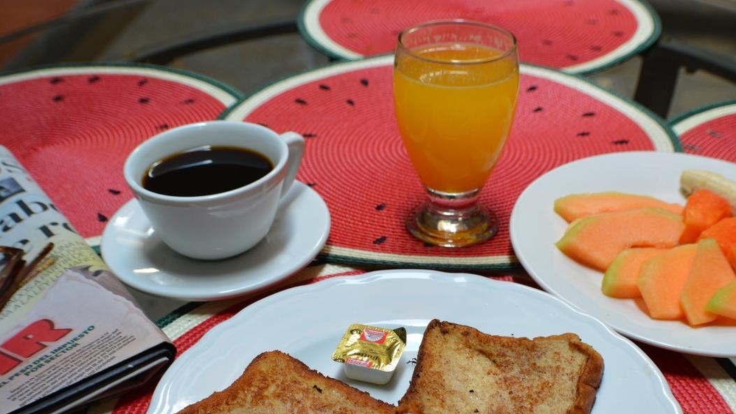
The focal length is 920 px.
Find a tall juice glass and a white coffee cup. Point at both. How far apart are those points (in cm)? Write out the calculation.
Tall juice glass: at (454, 121), depth ≈ 57.0 cm
White coffee cup: at (222, 209), depth ≈ 54.3 cm
Gap across the image ≈ 15.1 cm
Depth gap = 57.0 - 54.3 = 2.7 cm
Total distance = √(gap across the image² + depth gap²) = √(15.1² + 2.7²) = 15.3 cm
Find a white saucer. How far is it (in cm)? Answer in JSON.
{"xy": [215, 275], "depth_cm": 57.1}
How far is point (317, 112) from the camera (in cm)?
76.3
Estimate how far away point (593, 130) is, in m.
0.72
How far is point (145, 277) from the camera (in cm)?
56.5
